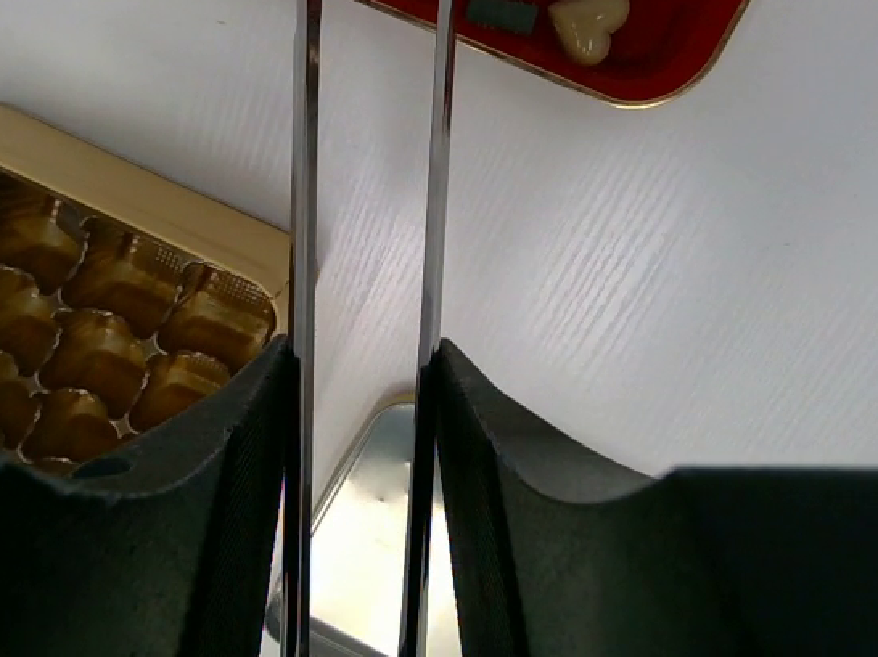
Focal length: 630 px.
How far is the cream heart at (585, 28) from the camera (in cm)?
21.8
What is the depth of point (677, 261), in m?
0.264
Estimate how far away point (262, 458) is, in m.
0.094
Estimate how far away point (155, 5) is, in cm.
26.2
